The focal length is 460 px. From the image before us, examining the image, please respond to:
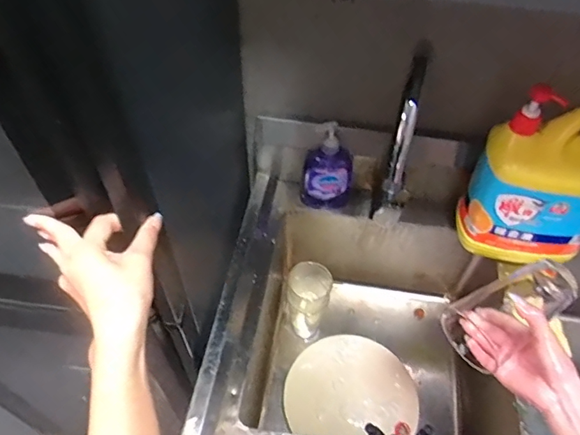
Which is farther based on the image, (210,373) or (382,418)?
(382,418)

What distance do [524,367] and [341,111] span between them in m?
0.563

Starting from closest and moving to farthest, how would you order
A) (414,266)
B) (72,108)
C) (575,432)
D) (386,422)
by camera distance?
(575,432) < (72,108) < (386,422) < (414,266)

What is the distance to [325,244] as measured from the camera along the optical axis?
1.016m

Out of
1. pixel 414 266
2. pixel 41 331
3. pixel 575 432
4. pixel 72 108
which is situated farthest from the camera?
pixel 414 266

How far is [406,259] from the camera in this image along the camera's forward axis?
1022 millimetres

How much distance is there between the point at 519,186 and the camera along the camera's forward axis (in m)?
0.702

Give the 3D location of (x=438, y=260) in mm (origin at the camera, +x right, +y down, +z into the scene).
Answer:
(324, 94, 1001)

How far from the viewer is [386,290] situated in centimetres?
108.1

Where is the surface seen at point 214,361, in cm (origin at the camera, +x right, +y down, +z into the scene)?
(-11.8, 22.6, 72.0)

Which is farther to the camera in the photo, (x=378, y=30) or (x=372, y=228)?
(x=372, y=228)

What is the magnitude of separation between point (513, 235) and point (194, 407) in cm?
58.7

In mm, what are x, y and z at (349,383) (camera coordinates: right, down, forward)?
(122, 342, 944)

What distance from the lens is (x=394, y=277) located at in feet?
3.546

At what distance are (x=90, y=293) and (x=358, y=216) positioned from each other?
0.637 metres

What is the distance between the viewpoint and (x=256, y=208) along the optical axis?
0.954 m

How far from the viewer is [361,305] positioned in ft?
3.483

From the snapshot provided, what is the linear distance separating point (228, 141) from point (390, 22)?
13.25 inches

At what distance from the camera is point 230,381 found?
2.328 feet

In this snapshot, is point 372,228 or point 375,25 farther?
point 372,228

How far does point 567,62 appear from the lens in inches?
23.65

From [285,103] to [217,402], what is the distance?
1.825 feet

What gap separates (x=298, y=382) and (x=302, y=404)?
4.6cm
